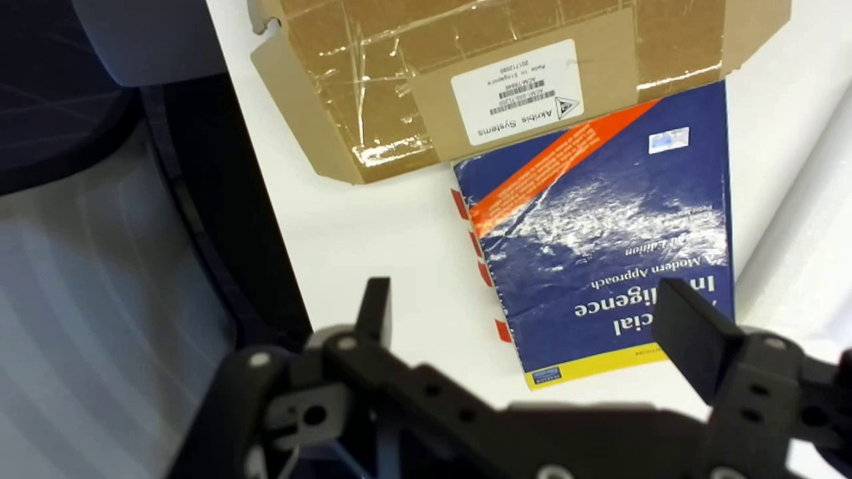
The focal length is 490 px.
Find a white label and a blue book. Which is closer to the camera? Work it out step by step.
White label: pixel (518, 92), depth ≈ 30.1 cm
Blue book: pixel (600, 233), depth ≈ 35.8 cm
Compare the depths: 30.1 < 35.8
Closer to the camera: white label
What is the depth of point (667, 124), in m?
0.32
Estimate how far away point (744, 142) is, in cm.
36.1
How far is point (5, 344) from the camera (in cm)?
44.2
